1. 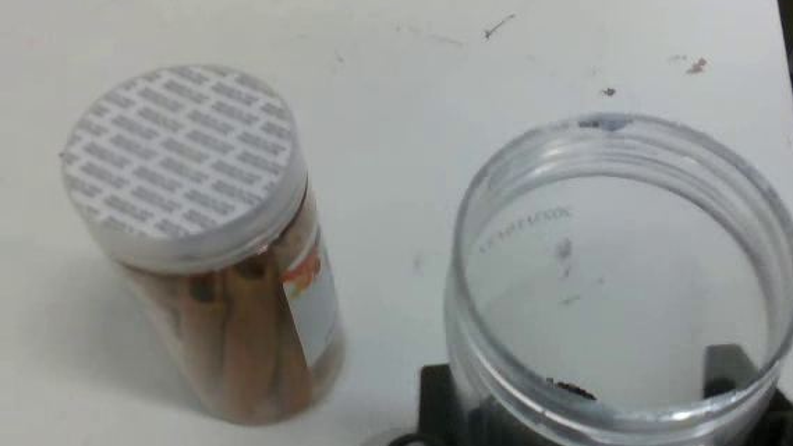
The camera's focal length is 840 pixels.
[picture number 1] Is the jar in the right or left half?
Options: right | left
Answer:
left
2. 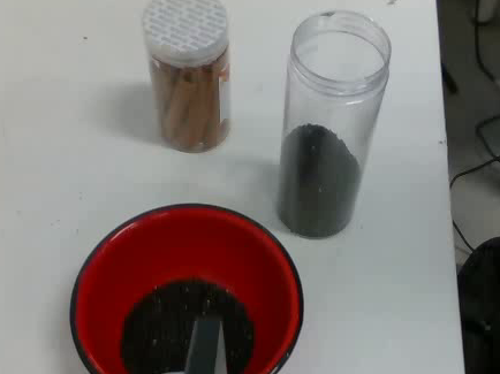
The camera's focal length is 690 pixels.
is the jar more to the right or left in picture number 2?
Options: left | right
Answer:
right
